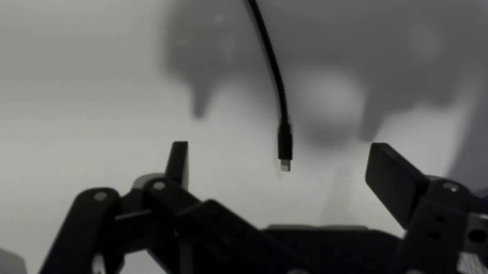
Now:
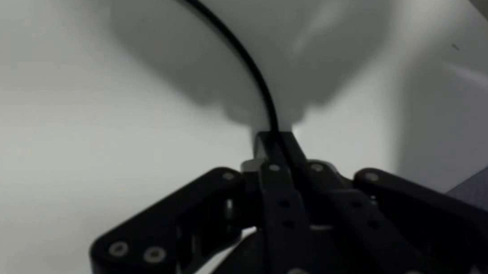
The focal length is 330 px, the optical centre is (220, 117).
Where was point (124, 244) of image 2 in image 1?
on the gripper
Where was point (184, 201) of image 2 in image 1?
on the gripper
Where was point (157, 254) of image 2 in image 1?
on the gripper
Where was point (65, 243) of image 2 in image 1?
[121, 106]
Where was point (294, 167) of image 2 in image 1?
on the gripper
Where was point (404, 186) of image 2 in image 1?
on the gripper
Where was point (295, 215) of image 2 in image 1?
on the gripper
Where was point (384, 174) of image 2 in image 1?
on the gripper
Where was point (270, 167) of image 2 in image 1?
on the gripper
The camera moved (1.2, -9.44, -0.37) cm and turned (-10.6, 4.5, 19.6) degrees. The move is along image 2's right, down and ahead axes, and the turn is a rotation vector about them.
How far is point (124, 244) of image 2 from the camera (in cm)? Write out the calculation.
Match in image 1: it moves with the camera, so can't triangulate
Estimated depth ≈ 8.6 cm
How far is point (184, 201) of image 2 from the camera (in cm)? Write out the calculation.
Match in image 1: it moves with the camera, so can't triangulate
Estimated depth ≈ 10.5 cm
